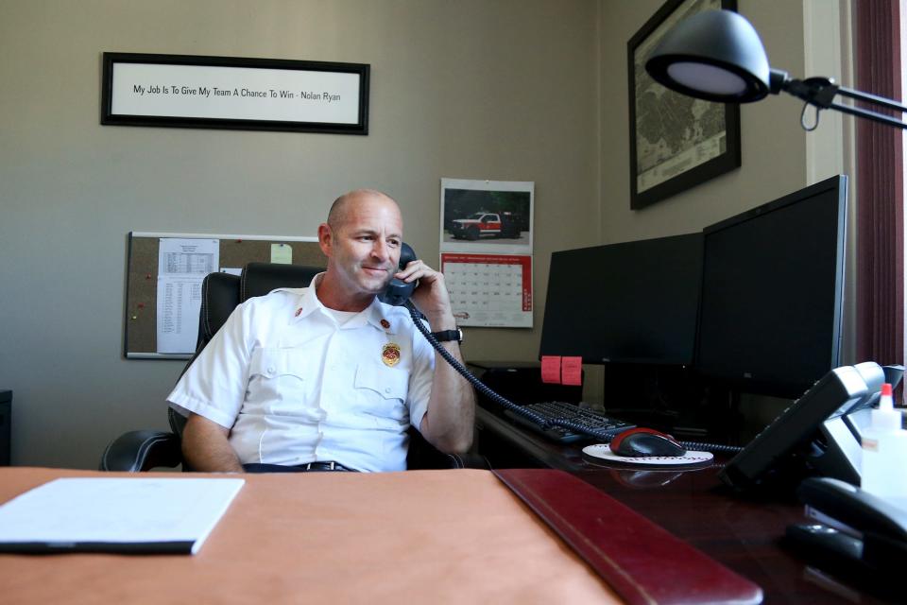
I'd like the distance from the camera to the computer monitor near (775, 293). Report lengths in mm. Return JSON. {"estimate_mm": 1511}
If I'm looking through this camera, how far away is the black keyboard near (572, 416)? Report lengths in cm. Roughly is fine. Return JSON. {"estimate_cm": 166}
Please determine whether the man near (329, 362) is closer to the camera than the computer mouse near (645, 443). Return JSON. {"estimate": false}
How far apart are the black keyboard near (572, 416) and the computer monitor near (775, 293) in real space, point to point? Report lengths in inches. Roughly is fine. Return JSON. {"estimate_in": 17}
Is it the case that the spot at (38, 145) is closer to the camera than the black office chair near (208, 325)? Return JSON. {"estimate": false}
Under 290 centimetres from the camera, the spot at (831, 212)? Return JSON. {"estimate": true}
